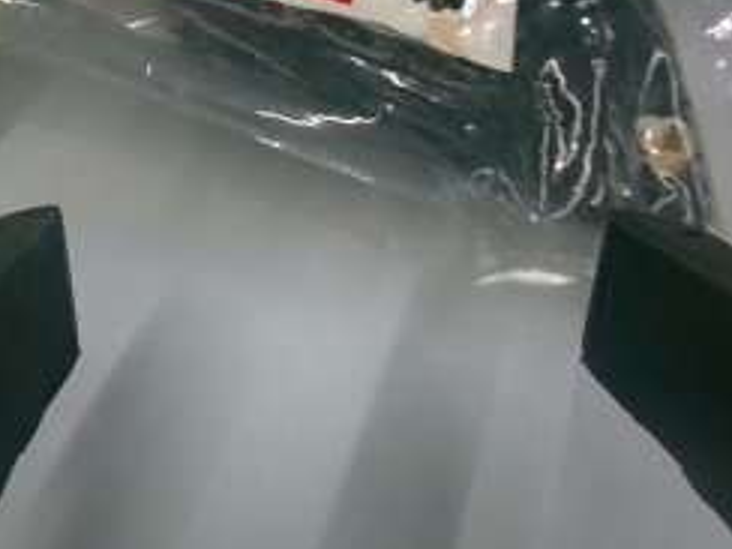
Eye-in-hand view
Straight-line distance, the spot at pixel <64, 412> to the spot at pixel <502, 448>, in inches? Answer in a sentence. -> I get 3 in.
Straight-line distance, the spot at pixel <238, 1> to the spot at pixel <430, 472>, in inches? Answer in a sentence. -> I get 4 in.
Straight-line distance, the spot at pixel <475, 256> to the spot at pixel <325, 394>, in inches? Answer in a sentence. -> I get 2 in.
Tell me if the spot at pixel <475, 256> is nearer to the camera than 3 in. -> no
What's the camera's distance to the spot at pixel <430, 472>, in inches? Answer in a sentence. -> The camera is 5 in from the spot at pixel <430, 472>.
